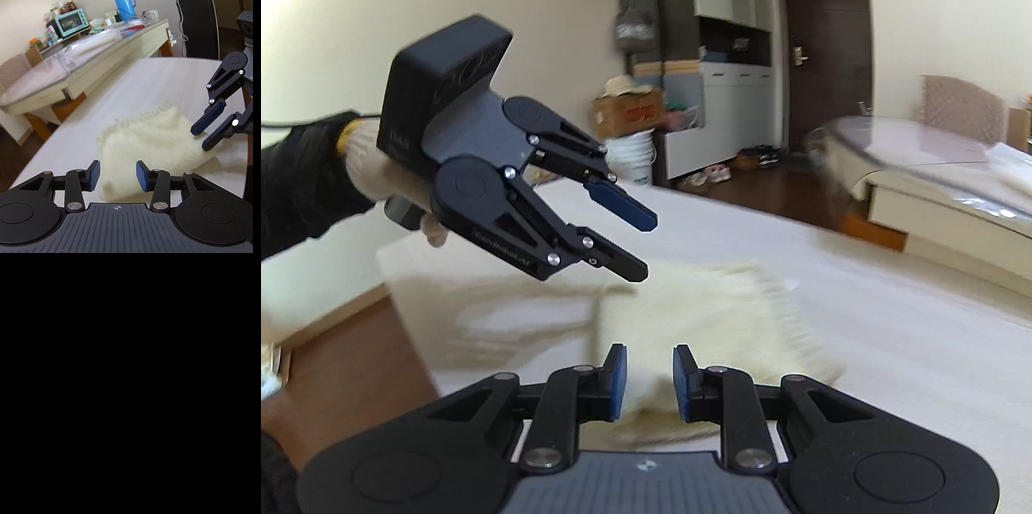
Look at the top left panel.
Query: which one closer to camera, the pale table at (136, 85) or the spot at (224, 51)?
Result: the pale table at (136, 85)
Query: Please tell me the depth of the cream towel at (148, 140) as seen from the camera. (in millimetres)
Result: 213 millimetres
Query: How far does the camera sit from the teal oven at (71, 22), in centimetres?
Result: 137.1 centimetres
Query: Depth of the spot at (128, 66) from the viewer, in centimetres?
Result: 47.1 centimetres
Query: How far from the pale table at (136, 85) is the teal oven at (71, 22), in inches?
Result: 67.0 inches
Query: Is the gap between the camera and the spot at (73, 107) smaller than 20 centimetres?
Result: nope
